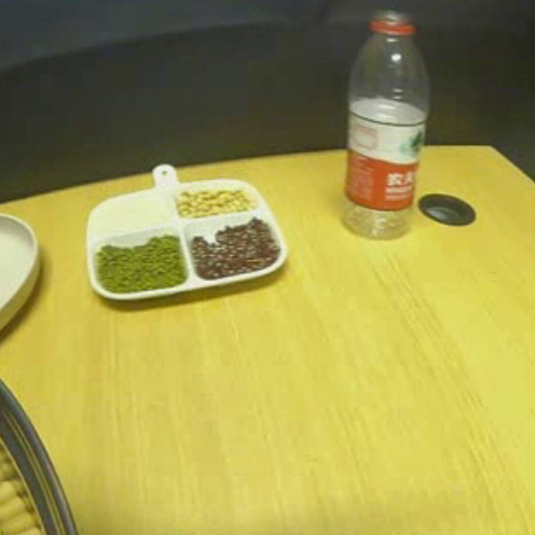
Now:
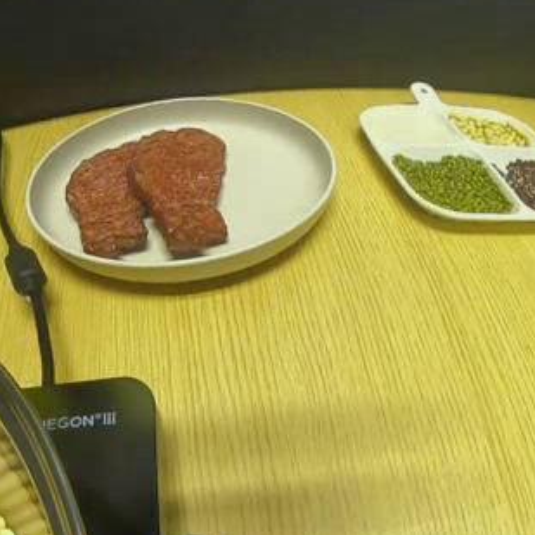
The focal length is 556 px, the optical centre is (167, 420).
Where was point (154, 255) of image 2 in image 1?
out of view
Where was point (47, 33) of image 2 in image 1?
out of view
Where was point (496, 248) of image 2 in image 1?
[164, 320]
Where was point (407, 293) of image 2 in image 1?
[64, 369]
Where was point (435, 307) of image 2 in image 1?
[82, 378]
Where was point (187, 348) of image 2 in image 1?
out of view
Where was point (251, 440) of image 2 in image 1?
out of view
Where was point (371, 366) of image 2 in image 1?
hidden
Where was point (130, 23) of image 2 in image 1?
out of view
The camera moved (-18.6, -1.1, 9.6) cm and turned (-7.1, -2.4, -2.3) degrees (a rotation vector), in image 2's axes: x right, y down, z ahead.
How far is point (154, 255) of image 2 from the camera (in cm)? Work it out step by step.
In image 1: out of view, so can't triangulate
Depth ≈ 31.3 cm
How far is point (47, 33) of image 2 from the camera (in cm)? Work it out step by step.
In image 1: out of view, so can't triangulate
Depth ≈ 34.1 cm
